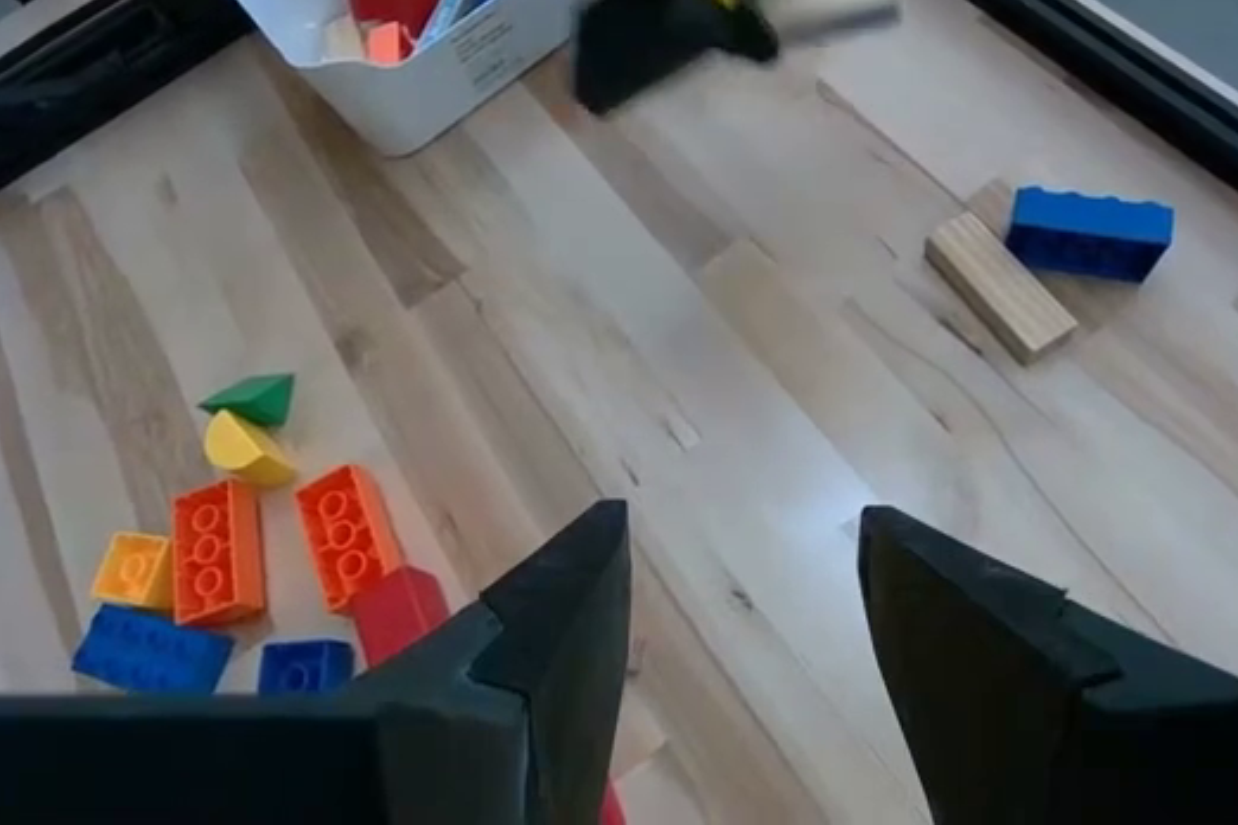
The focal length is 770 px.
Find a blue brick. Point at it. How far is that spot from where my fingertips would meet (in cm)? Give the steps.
Where the fingertips would meet: pixel (749, 535), depth ~ 10.9 cm
Blue brick: pixel (155, 657), depth ~ 34.5 cm
Forward = object depth - fingertip depth = 34.5 - 10.9 = 23.6 cm
Right of the fingertips ~ -24.5 cm
Down from the fingertips ~ 9.6 cm
Distance = sqrt(forward**2 + right**2 + down**2) = sqrt(23.6**2 + (-24.5)**2 + 9.6**2) = 35.3 cm
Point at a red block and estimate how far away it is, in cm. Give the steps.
Location: (397, 610)
Edge pixels: (359, 633), (438, 585)
Apparent span = sqrt((438 - 359)**2 + (633 - 585)**2) = 92 px
Physical span ~ 3.8 cm
Depth = focal length * physical span / apparent span = 770 * 3.8 / 92 = 31.8 cm
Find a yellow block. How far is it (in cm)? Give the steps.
Location: (245, 453)
Edge pixels: (208, 430), (289, 478)
Apparent span = sqrt((289 - 208)**2 + (478 - 430)**2) = 94 px
Physical span ~ 4.4 cm
Depth = focal length * physical span / apparent span = 770 * 4.4 / 94 = 36.0 cm
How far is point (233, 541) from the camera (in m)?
0.36
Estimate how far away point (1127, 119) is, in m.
0.38
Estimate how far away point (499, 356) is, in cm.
39.9
